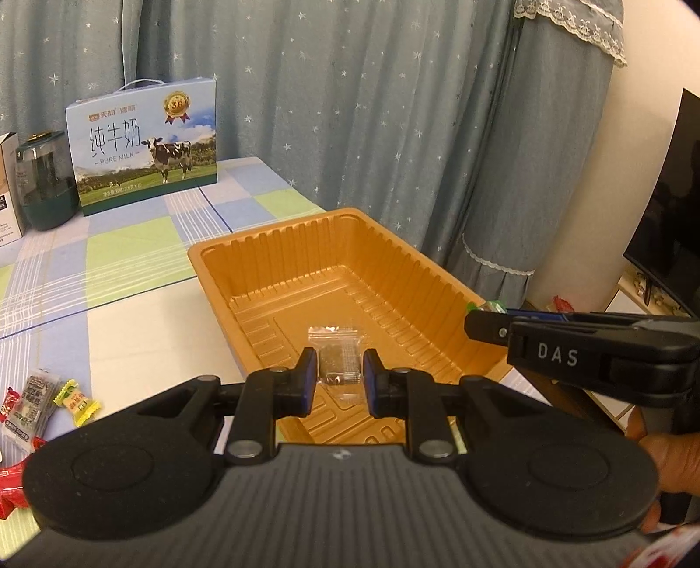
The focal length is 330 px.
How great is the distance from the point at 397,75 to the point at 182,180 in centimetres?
76.2

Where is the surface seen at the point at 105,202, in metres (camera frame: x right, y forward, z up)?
(-0.417, 0.457, 0.131)

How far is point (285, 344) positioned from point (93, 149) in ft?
1.519

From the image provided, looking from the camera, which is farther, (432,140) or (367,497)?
(432,140)

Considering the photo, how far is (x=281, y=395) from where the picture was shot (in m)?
0.093

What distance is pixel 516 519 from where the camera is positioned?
3.7 cm

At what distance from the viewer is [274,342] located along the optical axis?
0.305 m

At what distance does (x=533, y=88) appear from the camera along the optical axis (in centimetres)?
81.0

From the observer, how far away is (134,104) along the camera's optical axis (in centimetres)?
40.3

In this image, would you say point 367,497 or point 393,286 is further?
point 393,286

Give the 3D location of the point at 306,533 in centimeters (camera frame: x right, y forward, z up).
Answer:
(-0.5, 3.9, -4.0)

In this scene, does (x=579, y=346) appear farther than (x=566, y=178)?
No

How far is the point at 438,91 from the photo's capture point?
943mm

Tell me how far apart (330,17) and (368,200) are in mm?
683

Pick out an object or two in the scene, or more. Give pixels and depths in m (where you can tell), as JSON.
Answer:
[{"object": "ribbed orange plastic tray", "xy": [350, 280], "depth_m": 0.397}, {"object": "wrapped snacks", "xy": [31, 402]}, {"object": "clear-wrapped brown candy", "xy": [335, 363]}]

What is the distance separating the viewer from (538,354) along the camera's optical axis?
0.349 feet

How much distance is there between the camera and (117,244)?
392 millimetres

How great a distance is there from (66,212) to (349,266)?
503 millimetres
